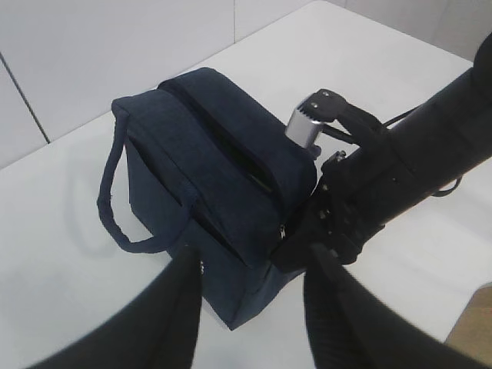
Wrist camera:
Q: Tell me the distance from the viewpoint to the bag seen at (252,258).
A: ~11.8 inches
